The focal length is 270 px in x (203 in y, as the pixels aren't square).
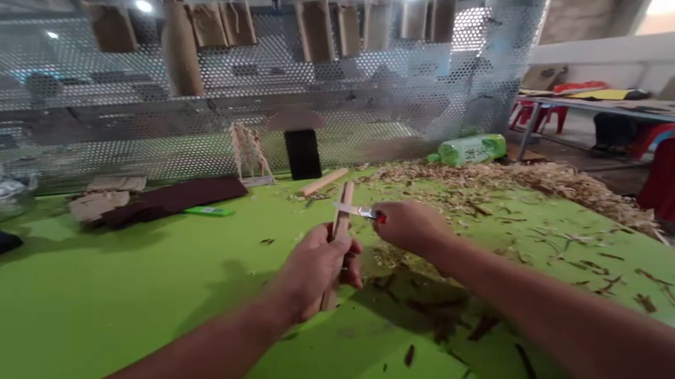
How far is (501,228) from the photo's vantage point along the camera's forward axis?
0.486 m

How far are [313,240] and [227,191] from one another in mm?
424

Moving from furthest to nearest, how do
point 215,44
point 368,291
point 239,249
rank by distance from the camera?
point 215,44, point 239,249, point 368,291

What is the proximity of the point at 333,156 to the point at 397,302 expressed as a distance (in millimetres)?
609

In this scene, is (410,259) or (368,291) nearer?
(368,291)

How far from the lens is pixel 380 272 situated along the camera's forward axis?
404 mm

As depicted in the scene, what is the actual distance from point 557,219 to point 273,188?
1.912ft

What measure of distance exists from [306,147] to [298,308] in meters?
0.523

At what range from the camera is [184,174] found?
2.539 feet

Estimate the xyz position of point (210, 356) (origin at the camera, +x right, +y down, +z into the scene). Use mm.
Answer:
(-102, 176, 233)

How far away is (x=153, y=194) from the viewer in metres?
0.663

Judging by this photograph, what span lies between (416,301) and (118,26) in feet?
2.522

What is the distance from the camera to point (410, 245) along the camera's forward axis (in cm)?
35.2

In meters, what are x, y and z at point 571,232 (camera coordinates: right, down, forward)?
(0.382, 0.090, 0.467)

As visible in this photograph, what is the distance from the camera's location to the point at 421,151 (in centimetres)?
86.1

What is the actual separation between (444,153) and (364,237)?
1.458 feet

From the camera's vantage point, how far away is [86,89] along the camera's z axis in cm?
232.5

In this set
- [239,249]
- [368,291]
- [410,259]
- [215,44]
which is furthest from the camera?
[215,44]

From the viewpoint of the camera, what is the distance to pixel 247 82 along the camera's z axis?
522.2cm

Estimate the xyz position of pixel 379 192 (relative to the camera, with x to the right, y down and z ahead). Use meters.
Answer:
(0.096, 0.008, 0.642)

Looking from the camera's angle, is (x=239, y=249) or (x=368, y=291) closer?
(x=368, y=291)

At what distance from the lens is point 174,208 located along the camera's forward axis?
0.601 m
